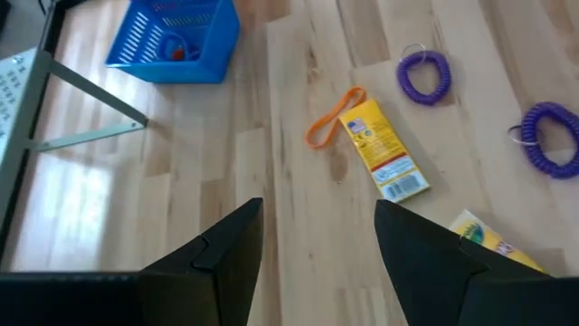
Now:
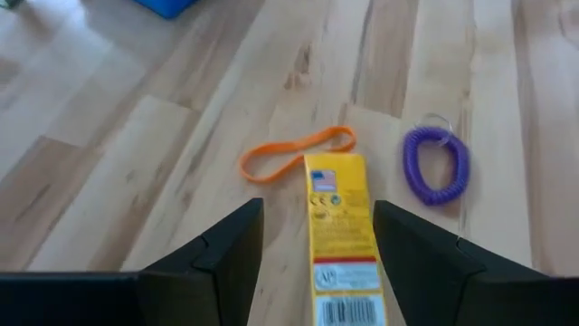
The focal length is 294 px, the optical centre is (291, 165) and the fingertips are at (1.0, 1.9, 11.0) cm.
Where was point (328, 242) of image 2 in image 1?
[374, 157]
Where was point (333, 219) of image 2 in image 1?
[371, 144]
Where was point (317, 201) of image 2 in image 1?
[358, 138]
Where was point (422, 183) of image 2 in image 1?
[418, 94]
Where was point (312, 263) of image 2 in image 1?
[371, 172]
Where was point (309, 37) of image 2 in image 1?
[308, 41]
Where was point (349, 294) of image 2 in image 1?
[398, 178]
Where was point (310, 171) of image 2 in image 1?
[346, 124]
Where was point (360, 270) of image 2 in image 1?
[399, 162]
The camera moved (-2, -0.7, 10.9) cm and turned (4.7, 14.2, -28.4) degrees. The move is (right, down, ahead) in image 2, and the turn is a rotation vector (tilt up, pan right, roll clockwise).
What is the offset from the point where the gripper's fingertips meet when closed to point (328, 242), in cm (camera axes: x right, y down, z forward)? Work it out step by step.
Same point in image 1: (374, 157)
Lens distortion: small
With the camera's turn undone = (374, 157) rotated by (-4.7, -14.2, 28.4) degrees = (290, 202)
Parallax in y = 202 - 242 = -40 px
Pixels from centre = 202 - 165 = 37 px
Depth = (focal length × move down - pixels from centre × move ahead) / parallax = (294 × (-0.7) - 37 × 10.9) / (-40) = (-205.8 - 403.3) / (-40) = -609.1 / (-40) = 15.2 cm
Right of the camera = (x - centre x) × depth / focal length = (328 - 291) × 15.2 / 294 = 1.9 cm
Down from the camera = (y - centre y) × depth / focal length = (242 - 165) × 15.2 / 294 = 4.0 cm
Offset = (right, down, depth) - fingertips = (1.9, 4.0, 15.2) - (1.0, 1.9, 11.0) = (0.9, 2.1, 4.2) cm
Would the fingertips close on that exact spot? no
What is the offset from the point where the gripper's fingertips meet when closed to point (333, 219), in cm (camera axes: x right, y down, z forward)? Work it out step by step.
Same point in image 1: (371, 144)
Lens distortion: small
With the camera's turn undone = (371, 144) rotated by (-4.7, -14.2, 28.4) degrees = (294, 189)
Parallax in x = 294 - 333 = -39 px
Pixels from centre = 294 - 291 = 3 px
Depth = (focal length × move right - pixels from centre × move ahead) / parallax = (294 × (-2) - 3 × 10.9) / (-39) = (-588 - 32.7) / (-39) = -620.7 / (-39) = 15.9 cm
Right of the camera = (x - centre x) × depth / focal length = (333 - 291) × 15.9 / 294 = 2.3 cm
Down from the camera = (y - centre y) × depth / focal length = (219 - 165) × 15.9 / 294 = 2.9 cm
Offset = (right, down, depth) - fingertips = (2.3, 2.9, 15.9) - (1.0, 1.9, 11.0) = (1.3, 1.0, 4.9) cm
Would the fingertips close on that exact spot? no
